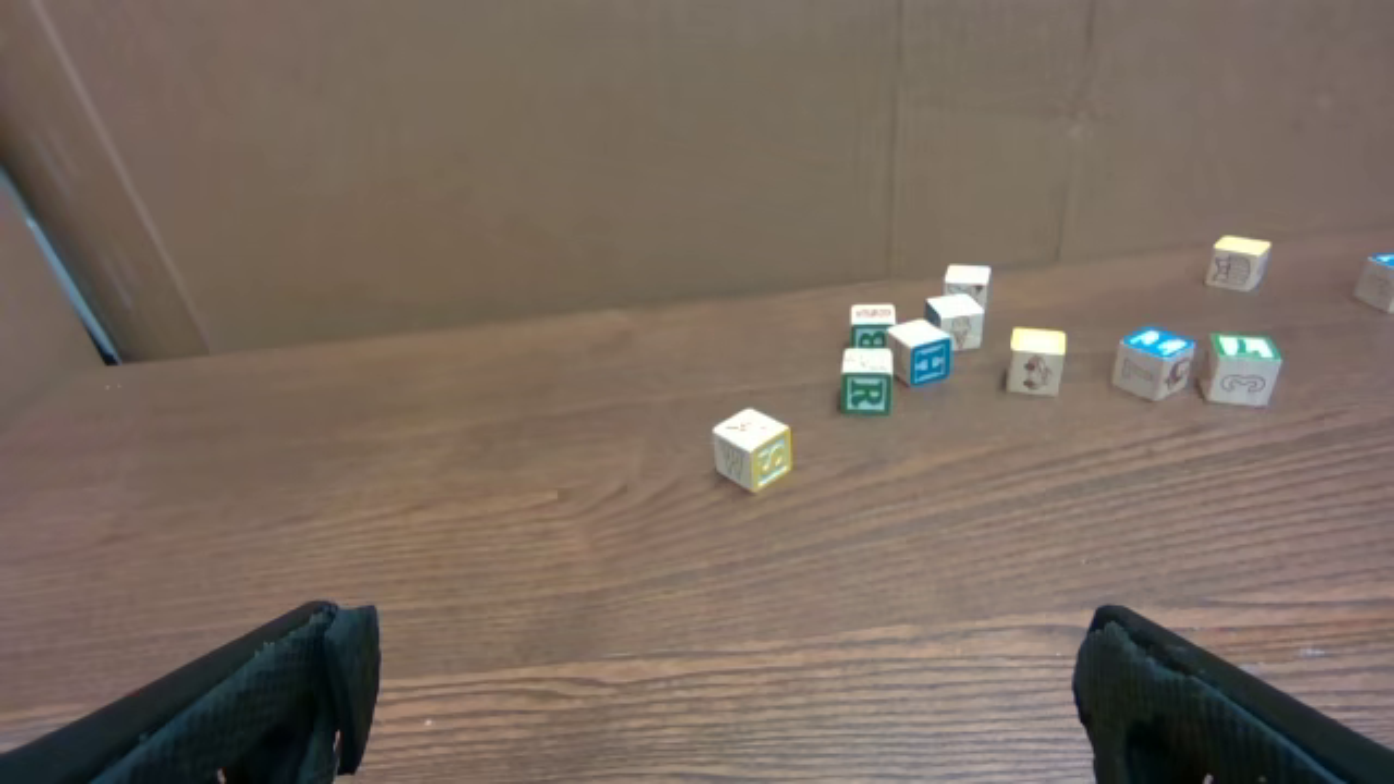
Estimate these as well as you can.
9.2 cm wide hole, the cream cube at (752, 438) pass or not -> Yep
